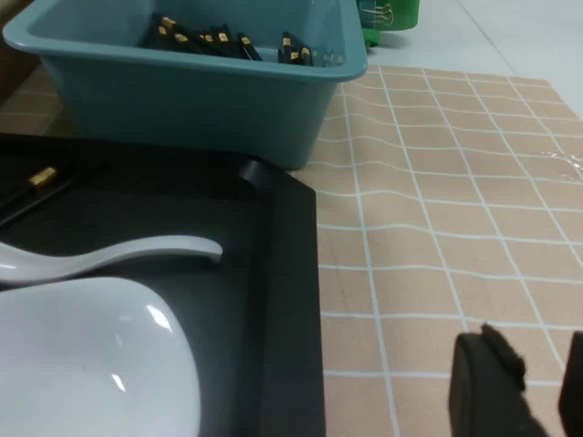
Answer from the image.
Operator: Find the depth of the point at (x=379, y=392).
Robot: Around 26.0 centimeters.
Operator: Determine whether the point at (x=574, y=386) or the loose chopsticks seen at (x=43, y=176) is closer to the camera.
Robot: The point at (x=574, y=386).
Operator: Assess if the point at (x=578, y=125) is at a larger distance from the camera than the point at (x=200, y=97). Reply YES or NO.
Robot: YES.
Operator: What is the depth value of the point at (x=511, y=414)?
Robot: Around 8.2 centimeters.
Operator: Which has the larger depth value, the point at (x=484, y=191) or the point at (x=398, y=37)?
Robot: The point at (x=398, y=37).
